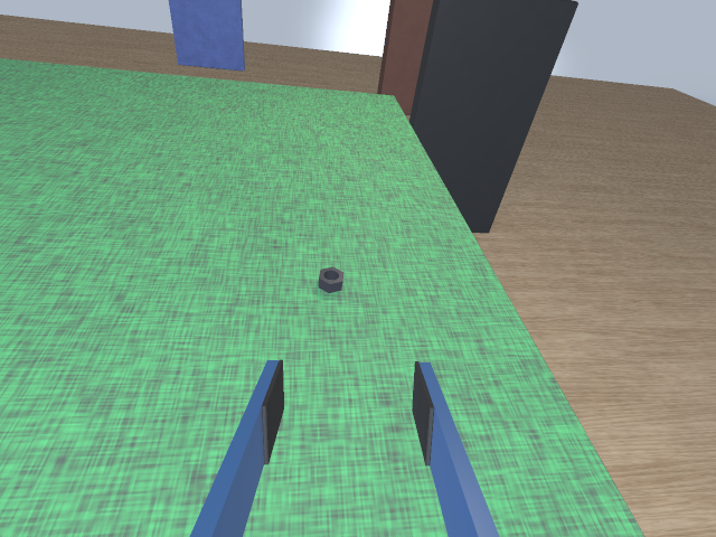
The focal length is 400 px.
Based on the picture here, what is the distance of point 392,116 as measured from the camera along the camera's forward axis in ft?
2.215

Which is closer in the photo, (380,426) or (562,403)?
(380,426)

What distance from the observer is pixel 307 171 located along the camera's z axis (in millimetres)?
481

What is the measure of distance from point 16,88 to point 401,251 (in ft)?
2.016

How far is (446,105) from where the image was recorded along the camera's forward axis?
1374 millimetres

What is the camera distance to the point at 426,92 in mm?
1338

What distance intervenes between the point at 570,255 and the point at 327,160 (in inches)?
59.39

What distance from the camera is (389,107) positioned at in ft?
2.334

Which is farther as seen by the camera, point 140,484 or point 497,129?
point 497,129

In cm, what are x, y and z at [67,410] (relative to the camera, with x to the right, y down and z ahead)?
(-16.1, 7.8, 22.2)

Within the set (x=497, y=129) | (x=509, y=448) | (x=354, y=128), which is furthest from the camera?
(x=497, y=129)

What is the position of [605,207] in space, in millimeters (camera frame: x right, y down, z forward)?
(1297, -319, 2094)

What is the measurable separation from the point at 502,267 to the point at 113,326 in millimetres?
1488

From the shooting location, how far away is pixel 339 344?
0.281m

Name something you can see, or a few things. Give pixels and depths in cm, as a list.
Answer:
- nut (330, 275): 33.0 cm

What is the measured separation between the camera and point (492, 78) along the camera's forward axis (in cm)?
133.3

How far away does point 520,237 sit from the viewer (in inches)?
69.17

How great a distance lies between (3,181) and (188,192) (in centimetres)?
17.0
